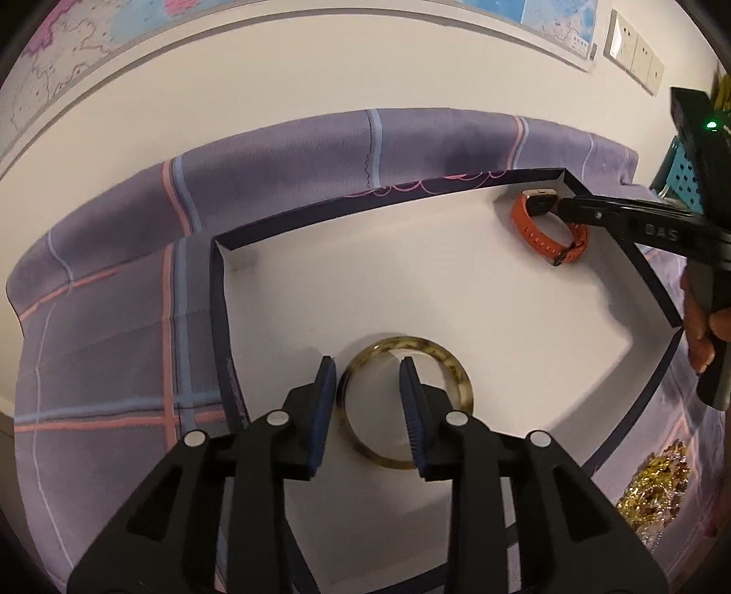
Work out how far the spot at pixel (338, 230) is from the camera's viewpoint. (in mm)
Estimated at 166 mm.
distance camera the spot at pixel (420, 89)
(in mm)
197 mm.
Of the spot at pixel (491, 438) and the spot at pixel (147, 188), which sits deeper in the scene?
My answer is the spot at pixel (147, 188).
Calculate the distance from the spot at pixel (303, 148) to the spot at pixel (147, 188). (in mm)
134 mm or so.
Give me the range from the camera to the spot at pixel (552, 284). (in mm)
I'd say 162 mm.
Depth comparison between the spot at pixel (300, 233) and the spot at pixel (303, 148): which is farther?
the spot at pixel (303, 148)
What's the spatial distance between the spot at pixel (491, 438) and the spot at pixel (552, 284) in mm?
approx 141 mm
